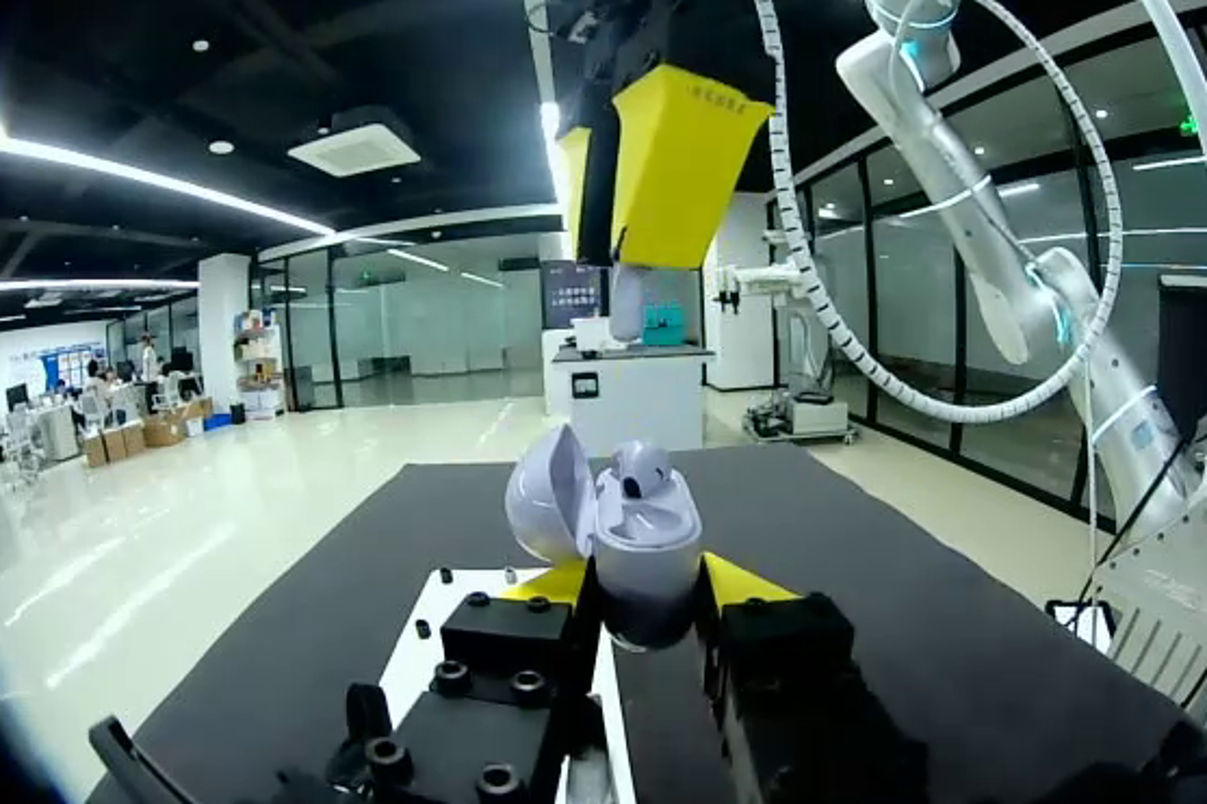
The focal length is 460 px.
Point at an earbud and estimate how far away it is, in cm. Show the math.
Position in the image: (642, 467)
Edge pixels: (614, 469), (670, 469)
Size in the image = 670 - 614 = 56 px
True size ≈ 1.4 cm
Depth = focal length · true size / size in the image = 460 · 1.4 / 56 = 11.5 cm
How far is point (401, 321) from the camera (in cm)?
471.4
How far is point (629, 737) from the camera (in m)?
0.198
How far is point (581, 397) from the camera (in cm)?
248.0
